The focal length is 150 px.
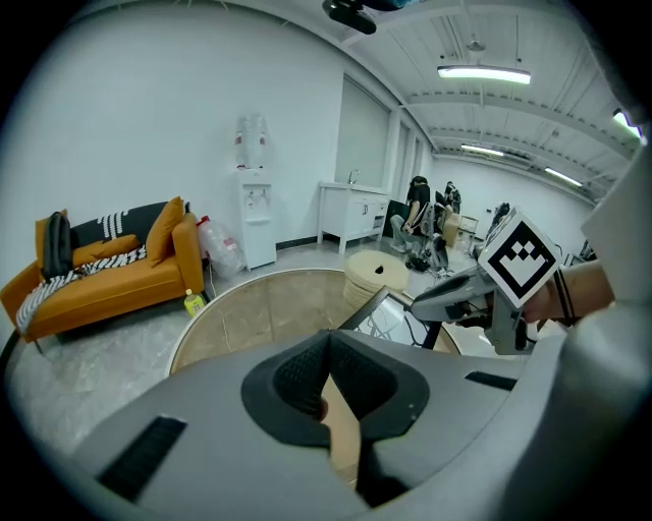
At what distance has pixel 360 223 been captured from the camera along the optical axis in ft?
6.251

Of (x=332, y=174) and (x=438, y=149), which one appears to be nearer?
(x=332, y=174)

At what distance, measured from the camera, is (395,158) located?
2.773 metres

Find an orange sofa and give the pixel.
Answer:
(107, 272)

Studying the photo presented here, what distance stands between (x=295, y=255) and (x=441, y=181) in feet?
17.933

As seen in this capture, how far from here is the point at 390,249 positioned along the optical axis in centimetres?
217.3

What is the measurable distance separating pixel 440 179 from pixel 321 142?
188.73 inches

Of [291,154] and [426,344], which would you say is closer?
[426,344]

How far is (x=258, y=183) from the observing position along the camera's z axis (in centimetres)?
110.4

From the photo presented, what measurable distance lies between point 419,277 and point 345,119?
231.5cm

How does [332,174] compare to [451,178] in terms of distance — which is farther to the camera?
[451,178]

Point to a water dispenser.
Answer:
(255,216)

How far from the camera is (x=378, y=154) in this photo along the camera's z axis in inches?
100.21

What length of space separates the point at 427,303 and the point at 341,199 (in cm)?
165.8

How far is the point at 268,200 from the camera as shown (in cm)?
123.5

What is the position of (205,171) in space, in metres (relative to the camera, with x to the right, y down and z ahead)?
(-1.017, -0.723, 0.988)

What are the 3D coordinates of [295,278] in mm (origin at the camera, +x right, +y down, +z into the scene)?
(-107, 72, 521)

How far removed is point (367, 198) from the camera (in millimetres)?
1816

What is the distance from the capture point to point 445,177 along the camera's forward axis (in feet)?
13.159
